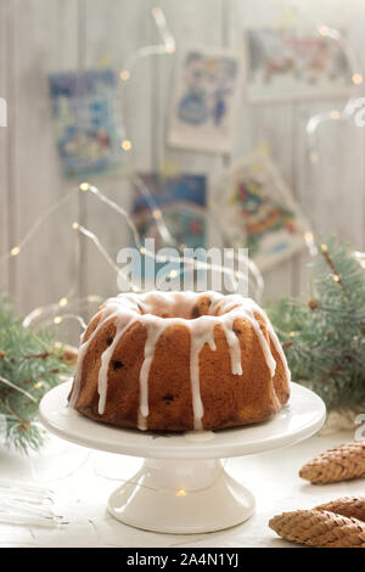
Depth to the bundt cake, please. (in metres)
That's 1.26m.
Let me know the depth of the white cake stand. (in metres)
The depth is 1.29m.
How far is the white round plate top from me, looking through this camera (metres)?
1.22m, roughly.
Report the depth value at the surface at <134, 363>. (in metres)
It's about 1.27m away.
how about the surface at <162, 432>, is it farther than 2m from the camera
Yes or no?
No.
